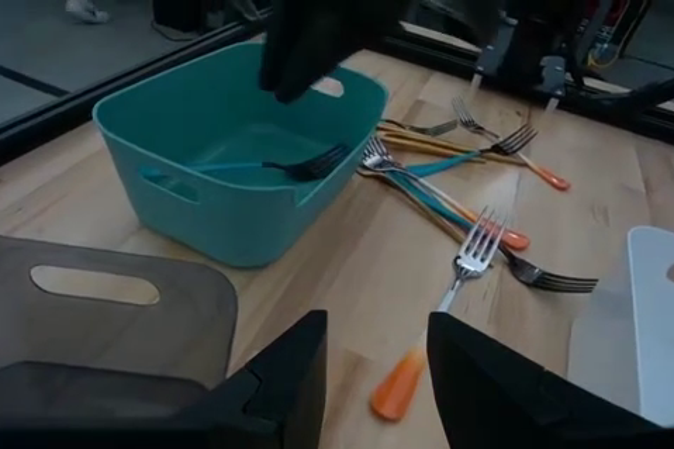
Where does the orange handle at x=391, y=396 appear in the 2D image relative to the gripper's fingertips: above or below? In the 2D image, the orange handle at x=391, y=396 is below the gripper's fingertips.
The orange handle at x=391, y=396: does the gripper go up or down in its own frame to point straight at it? Go down.
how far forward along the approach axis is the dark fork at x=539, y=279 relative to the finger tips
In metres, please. About 0.228 m.
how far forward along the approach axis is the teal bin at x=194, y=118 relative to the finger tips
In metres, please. About 0.294 m.
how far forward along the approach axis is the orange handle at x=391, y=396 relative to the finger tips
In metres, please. About 0.122 m.
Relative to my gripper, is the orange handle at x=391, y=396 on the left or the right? That's right.
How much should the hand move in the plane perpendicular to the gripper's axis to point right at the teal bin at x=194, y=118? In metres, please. Shift it 0.134 m left and 0.035 m up.
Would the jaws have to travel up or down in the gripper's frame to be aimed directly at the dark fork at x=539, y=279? The gripper should go down.
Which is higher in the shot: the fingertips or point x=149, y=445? The fingertips are higher in the shot.
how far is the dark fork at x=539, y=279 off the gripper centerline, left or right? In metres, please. Close to 0.140 m right.
